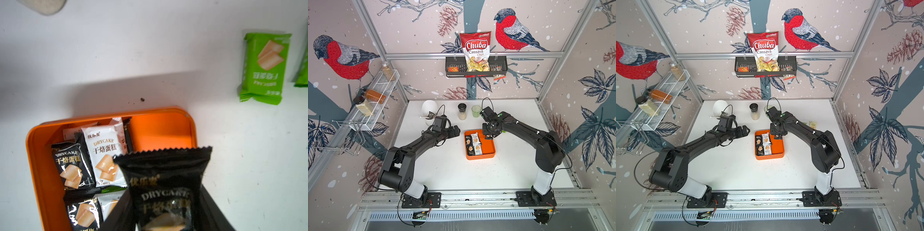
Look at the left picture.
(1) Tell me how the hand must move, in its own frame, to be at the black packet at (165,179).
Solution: Shift 0.00m right, 0.03m up and 0.02m back.
